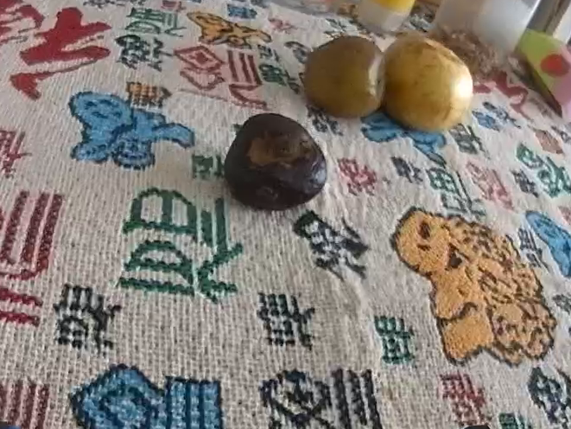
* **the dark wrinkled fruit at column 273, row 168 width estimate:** 1.6 inches
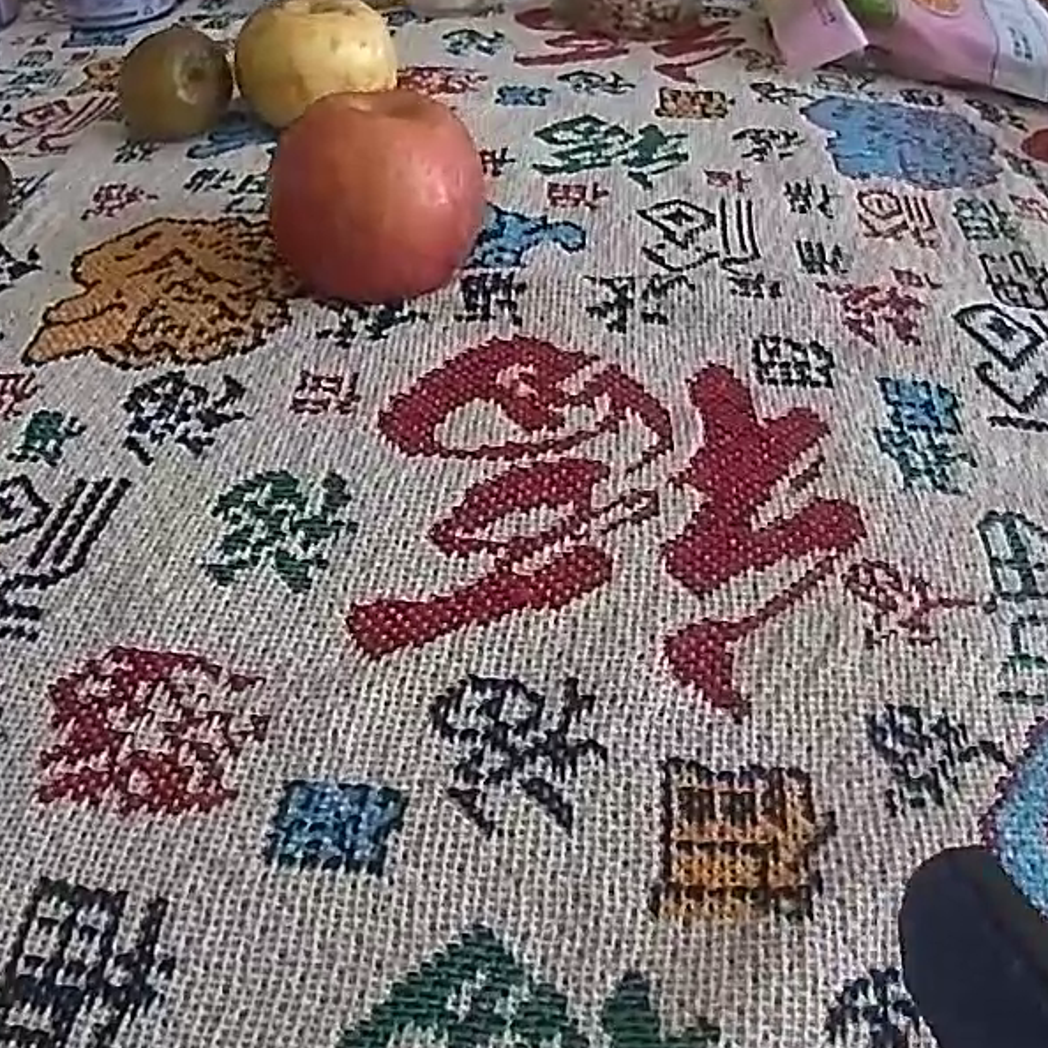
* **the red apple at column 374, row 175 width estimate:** 2.4 inches
